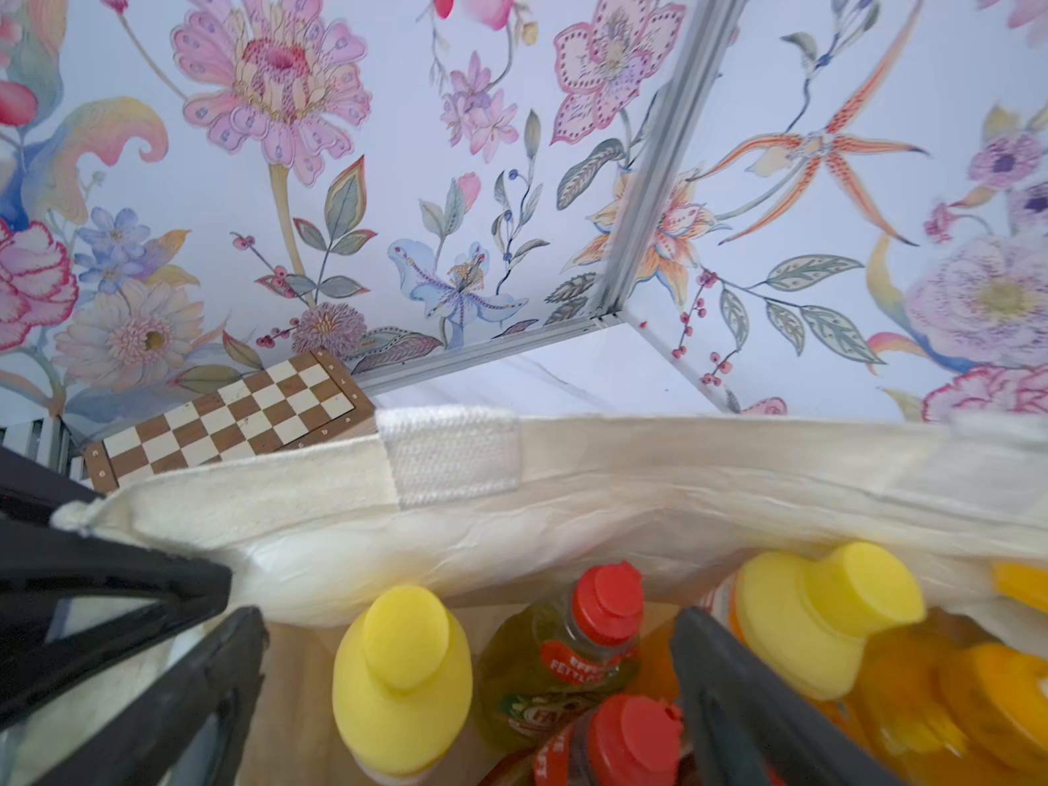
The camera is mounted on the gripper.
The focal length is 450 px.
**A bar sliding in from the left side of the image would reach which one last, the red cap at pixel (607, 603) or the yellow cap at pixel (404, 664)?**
the red cap

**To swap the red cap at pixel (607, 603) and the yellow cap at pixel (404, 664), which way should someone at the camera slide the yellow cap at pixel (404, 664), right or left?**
right

